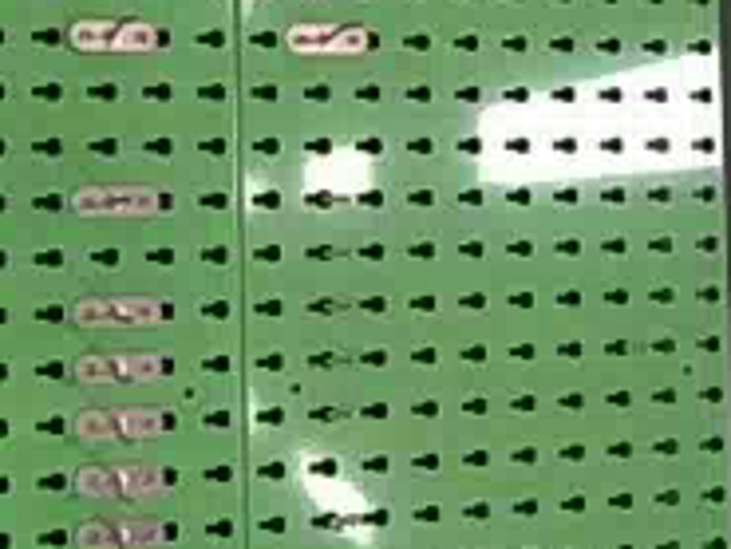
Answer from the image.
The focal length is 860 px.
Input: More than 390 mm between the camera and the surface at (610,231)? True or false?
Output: true
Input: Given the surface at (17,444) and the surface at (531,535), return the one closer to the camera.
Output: the surface at (17,444)
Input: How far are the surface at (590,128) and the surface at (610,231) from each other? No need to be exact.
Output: about 103 mm
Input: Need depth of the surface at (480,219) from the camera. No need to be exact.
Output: about 855 mm
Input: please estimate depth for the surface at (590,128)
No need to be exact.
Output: about 888 mm
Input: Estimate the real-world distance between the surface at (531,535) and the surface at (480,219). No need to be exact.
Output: about 307 mm
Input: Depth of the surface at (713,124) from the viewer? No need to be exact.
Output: about 932 mm
